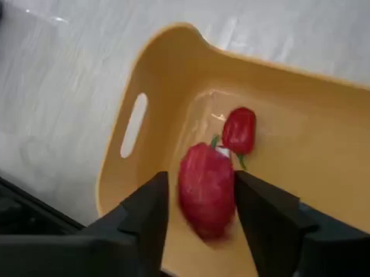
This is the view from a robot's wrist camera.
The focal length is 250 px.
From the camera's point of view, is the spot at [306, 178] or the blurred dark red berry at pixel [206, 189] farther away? spot at [306, 178]
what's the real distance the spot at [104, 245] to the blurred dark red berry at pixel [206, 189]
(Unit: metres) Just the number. 0.071
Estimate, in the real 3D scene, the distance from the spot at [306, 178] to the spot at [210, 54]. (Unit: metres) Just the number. 0.122
